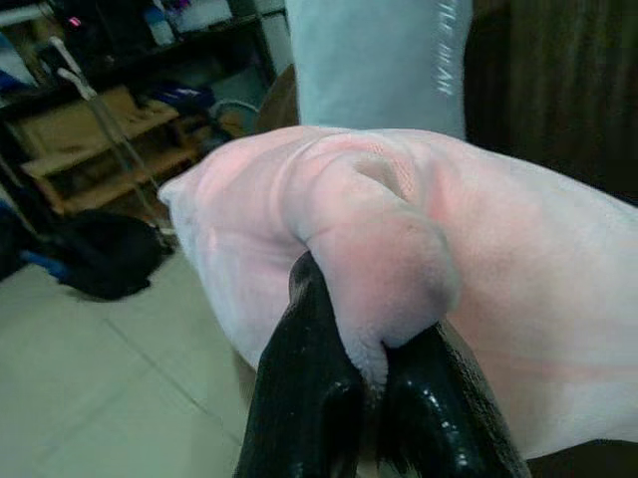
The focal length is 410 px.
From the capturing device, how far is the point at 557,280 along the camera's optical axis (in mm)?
114

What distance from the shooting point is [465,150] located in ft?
0.433

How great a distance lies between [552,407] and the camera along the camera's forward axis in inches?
4.42

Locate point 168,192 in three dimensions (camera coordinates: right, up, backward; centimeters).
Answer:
(-10.2, 3.0, -27.0)

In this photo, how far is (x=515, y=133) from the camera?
0.566m

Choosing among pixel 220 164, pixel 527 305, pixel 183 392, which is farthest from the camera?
pixel 183 392

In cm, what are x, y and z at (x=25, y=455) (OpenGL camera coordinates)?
(-70.0, -51.9, -95.6)

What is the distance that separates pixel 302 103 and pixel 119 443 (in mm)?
861

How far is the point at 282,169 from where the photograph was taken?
0.110 metres

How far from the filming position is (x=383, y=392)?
0.061 m

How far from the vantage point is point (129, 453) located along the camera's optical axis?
879mm

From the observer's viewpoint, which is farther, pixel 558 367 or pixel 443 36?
pixel 443 36

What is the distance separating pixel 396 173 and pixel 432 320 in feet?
0.156

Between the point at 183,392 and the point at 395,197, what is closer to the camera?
the point at 395,197

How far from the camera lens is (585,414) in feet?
0.374

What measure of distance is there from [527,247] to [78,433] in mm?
1164

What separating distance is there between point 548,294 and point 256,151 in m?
0.127

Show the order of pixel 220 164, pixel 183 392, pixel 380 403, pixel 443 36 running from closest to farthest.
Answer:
pixel 380 403 → pixel 220 164 → pixel 443 36 → pixel 183 392

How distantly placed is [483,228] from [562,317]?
0.111 ft

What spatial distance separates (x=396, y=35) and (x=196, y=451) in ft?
2.811

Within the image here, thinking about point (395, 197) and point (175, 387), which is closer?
point (395, 197)

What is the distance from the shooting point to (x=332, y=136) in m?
0.110

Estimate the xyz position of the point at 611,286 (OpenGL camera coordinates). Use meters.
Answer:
(0.085, -0.014, -0.117)
